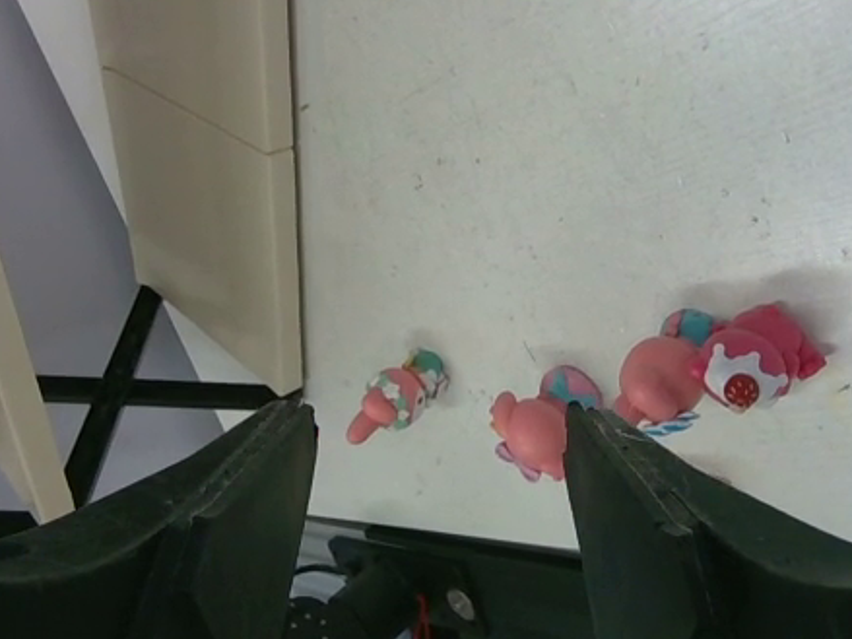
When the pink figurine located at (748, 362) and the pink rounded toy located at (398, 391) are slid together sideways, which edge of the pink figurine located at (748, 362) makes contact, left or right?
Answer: Left.
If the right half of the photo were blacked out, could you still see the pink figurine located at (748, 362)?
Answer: No.
